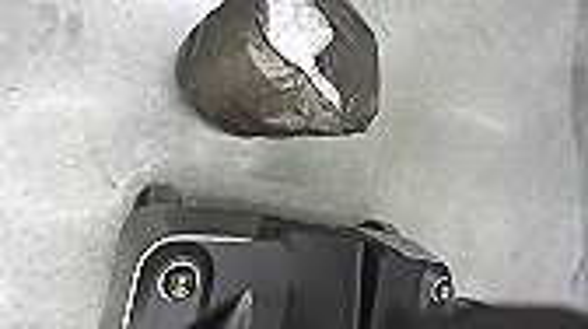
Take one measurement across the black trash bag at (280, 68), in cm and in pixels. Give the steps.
True size ≈ 36.0 cm
Edges: (176, 68), (376, 68)
Size in pixels = 376 - 176 = 200 px
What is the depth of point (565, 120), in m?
1.466
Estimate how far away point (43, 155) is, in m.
0.592
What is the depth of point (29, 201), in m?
0.593
